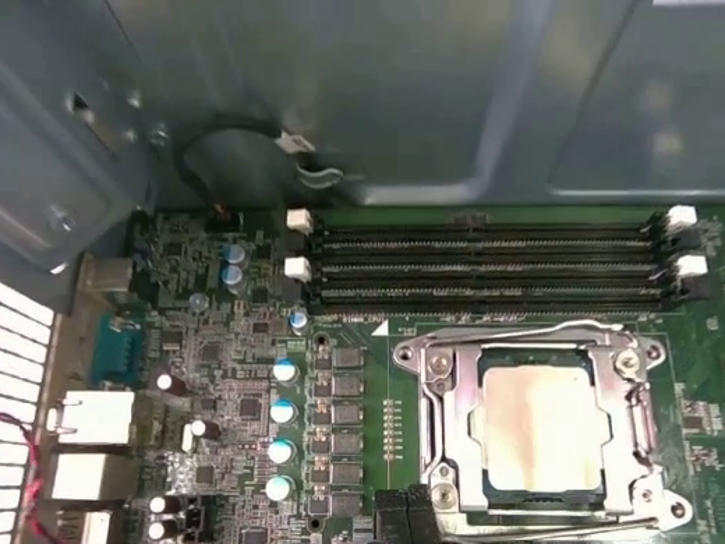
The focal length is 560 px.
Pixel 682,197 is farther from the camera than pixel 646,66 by 2.6 inches.
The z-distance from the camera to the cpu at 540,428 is 7.5 inches.
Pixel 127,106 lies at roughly 6.7 inches from the camera.
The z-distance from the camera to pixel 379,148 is 8.0 inches.
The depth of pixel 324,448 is 7.7 inches.
